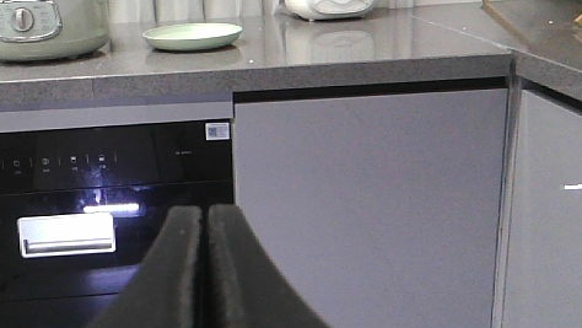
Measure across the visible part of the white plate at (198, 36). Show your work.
Real size ≈ 17.4 cm
Edge pixels: (145, 39), (238, 35)
Apparent size = √((238 − 145)² + (39 − 35)²) = 93 px
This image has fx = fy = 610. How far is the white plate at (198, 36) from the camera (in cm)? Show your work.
Distance from the camera = focal length × real size / apparent size = 610 × 17.4 / 93 = 114.1 cm
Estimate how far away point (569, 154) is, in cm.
87.1
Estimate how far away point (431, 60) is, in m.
0.98
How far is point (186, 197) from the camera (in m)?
1.05
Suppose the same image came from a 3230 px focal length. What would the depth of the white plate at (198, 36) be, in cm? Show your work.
Distance from the camera = focal length × real size / apparent size = 3230 × 17.4 / 93 = 604.3 cm
